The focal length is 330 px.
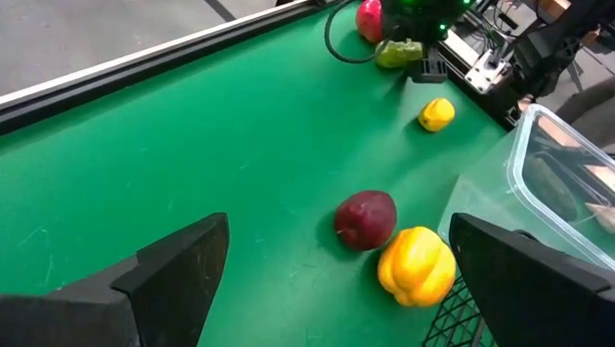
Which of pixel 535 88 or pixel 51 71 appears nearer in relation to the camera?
pixel 535 88

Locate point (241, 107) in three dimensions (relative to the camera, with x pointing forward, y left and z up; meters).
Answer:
(0.439, 0.088, 0.088)

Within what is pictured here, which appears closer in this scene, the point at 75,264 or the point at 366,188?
the point at 75,264

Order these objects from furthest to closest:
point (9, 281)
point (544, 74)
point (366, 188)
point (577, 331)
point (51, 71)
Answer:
point (51, 71)
point (544, 74)
point (366, 188)
point (9, 281)
point (577, 331)

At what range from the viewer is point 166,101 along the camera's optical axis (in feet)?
1.320

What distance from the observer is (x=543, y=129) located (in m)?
0.431

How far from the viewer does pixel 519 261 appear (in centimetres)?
7.5

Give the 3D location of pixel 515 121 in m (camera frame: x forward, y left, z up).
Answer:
(0.631, -0.412, 0.102)

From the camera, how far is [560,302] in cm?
6.4

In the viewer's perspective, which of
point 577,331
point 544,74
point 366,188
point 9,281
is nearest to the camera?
point 577,331

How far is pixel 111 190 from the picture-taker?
0.330 meters

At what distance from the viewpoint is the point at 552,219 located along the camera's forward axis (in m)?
0.313

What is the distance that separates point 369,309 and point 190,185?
0.796ft

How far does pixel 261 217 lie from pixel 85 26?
1562 millimetres

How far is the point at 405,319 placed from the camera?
37.0 centimetres

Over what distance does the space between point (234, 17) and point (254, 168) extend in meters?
1.729

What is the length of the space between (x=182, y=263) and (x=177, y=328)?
1.5cm

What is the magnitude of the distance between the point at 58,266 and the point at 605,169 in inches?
25.16

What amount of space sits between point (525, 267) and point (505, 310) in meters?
0.015

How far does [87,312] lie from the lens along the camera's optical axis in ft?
0.162

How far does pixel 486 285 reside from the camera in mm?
87

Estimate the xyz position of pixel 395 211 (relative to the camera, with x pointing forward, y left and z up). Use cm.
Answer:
(37.6, -10.2, -4.4)

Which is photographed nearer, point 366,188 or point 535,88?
point 366,188
